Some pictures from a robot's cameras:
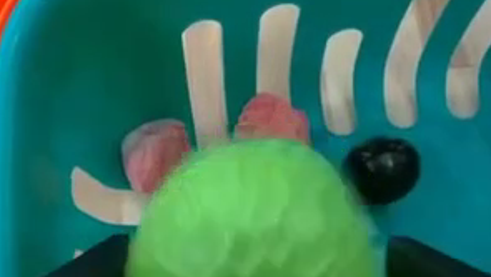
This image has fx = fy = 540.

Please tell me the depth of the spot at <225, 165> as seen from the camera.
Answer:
8.4 centimetres
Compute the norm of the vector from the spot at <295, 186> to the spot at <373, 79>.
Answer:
15.3 centimetres
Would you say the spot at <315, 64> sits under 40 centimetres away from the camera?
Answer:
Yes
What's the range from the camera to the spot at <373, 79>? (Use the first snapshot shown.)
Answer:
22.5 centimetres
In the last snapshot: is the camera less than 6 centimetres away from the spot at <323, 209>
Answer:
No
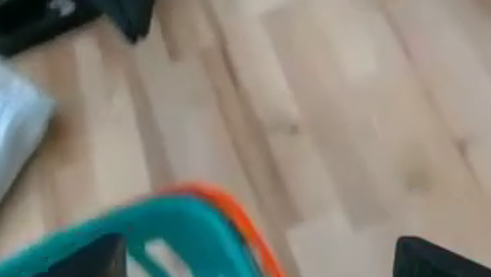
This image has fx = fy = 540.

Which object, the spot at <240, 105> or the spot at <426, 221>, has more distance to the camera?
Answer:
The spot at <240, 105>
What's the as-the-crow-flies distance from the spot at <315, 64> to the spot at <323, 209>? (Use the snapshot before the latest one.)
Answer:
13.8 centimetres
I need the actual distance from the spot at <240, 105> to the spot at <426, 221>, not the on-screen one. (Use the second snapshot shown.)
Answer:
17.5 centimetres
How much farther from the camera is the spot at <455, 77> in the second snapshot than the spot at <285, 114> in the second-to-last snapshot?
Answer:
19.7 centimetres
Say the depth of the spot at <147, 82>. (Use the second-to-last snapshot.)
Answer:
19.4 centimetres
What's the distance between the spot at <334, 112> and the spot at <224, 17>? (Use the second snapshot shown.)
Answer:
15.0 centimetres
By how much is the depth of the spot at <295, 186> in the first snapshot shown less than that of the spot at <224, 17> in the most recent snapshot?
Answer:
42.7 centimetres
